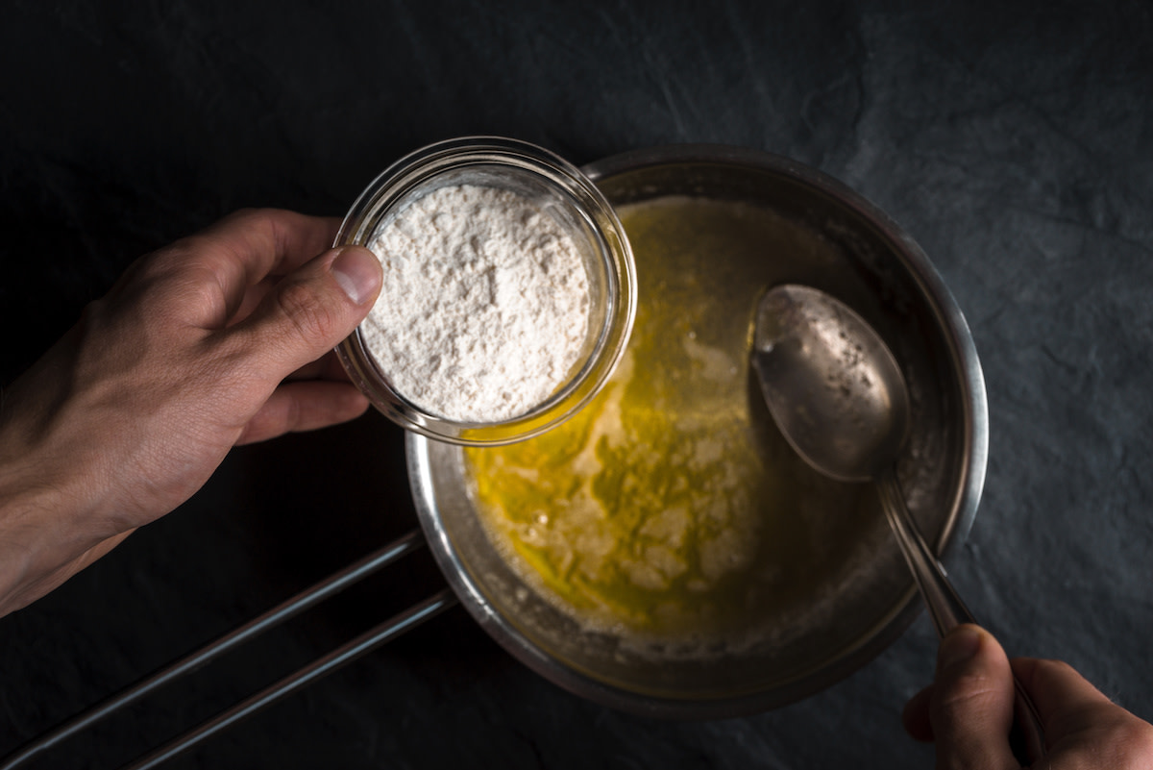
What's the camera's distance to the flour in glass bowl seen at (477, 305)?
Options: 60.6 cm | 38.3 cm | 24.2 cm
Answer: 24.2 cm
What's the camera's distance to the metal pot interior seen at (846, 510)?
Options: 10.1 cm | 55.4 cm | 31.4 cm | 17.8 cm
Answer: 31.4 cm
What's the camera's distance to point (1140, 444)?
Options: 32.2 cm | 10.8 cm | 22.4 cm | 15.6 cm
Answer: 32.2 cm
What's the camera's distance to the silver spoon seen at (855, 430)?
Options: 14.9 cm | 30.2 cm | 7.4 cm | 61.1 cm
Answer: 30.2 cm
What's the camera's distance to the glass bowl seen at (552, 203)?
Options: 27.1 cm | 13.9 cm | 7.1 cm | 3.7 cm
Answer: 27.1 cm
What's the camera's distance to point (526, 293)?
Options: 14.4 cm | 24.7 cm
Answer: 24.7 cm
